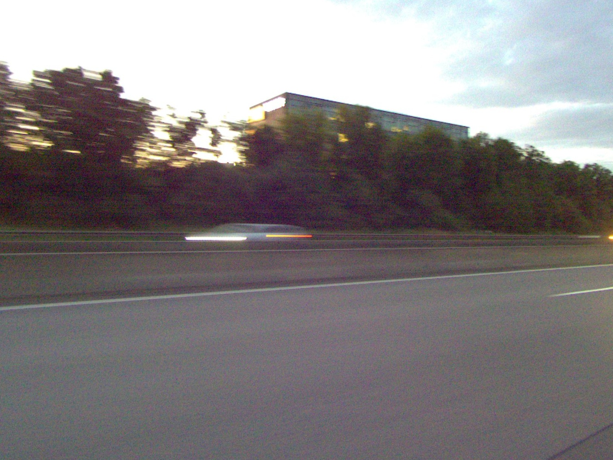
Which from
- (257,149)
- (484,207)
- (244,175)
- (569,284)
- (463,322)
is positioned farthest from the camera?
(484,207)

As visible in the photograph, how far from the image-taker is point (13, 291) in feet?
23.1

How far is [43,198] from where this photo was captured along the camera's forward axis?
29.3 meters

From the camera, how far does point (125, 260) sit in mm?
8264

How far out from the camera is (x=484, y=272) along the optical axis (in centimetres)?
1433

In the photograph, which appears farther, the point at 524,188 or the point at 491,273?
the point at 524,188

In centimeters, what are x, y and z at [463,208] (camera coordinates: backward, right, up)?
(-6059, 2308, 304)

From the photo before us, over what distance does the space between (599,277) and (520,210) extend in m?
53.2

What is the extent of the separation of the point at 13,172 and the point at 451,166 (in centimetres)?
4957

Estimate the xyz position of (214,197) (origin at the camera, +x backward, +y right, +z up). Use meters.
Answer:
(-34.79, -8.20, 2.73)

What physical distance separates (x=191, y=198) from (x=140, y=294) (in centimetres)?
2793

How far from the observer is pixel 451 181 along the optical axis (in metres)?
56.6

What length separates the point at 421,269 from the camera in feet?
43.9

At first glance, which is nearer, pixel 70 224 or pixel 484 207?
pixel 70 224

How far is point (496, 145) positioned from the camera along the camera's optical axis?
214ft

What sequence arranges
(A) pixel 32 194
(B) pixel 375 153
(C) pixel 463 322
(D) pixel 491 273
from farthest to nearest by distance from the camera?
(B) pixel 375 153, (A) pixel 32 194, (D) pixel 491 273, (C) pixel 463 322

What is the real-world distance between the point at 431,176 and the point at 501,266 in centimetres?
4202

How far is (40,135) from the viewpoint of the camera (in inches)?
1298

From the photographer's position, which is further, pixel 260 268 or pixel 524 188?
pixel 524 188

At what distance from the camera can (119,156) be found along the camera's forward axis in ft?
104

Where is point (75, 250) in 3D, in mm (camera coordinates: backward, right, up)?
(-9566, -5731, -498)

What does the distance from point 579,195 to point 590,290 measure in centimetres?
8717

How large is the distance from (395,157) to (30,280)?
5789cm
